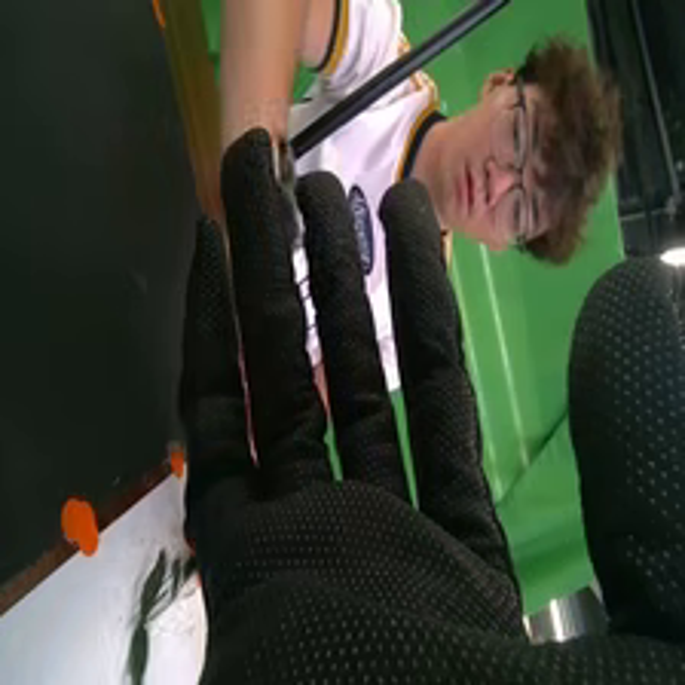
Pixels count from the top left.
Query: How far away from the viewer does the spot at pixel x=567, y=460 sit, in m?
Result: 1.44 metres
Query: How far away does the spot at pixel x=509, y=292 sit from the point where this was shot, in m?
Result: 1.44 metres
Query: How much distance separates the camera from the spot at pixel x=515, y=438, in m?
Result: 1.44 metres
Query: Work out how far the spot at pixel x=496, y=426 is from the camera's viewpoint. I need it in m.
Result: 1.45 metres
